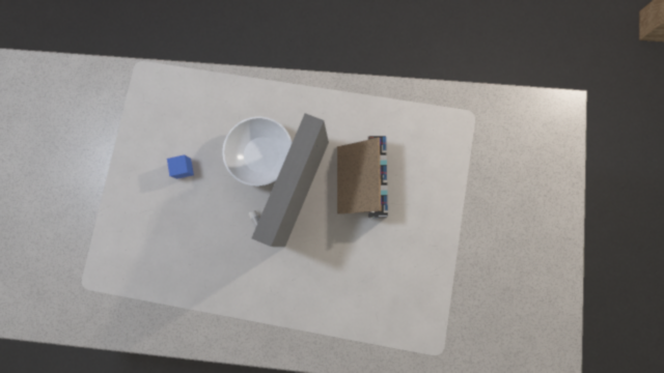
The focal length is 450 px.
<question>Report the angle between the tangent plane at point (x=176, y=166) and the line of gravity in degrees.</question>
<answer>Roughly 90°</answer>
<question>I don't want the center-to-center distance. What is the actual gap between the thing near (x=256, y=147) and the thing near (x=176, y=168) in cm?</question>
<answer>Roughly 7 cm</answer>
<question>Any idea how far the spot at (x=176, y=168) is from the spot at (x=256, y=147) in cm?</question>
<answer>Roughly 14 cm</answer>
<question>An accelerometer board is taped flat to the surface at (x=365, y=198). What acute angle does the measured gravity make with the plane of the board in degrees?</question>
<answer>Roughly 49°</answer>
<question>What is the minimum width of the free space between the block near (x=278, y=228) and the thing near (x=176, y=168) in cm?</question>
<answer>Roughly 17 cm</answer>
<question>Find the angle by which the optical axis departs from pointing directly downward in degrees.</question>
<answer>Roughly 9°</answer>
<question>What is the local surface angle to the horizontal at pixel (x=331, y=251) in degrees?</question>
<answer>Roughly 0°</answer>
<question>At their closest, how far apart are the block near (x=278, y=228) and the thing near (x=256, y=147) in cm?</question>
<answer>Roughly 1 cm</answer>
